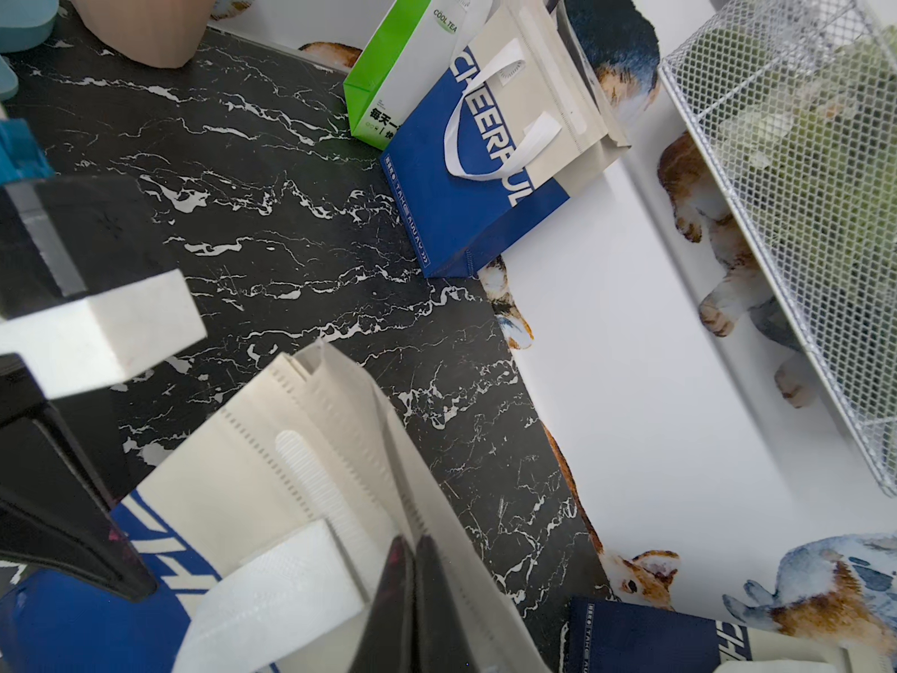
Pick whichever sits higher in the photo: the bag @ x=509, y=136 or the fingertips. The bag @ x=509, y=136 is higher in the photo.
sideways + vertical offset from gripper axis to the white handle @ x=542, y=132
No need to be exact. Go 13 cm right and 10 cm up.
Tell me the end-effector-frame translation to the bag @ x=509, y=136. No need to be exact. Move 10 cm right, 9 cm up and 43 cm forward.
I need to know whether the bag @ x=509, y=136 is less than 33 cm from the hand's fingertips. no
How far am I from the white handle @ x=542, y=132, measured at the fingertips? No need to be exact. Around 42 cm, I'd say.
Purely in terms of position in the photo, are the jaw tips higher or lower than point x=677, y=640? In the photo, the jaw tips appear higher than point x=677, y=640.
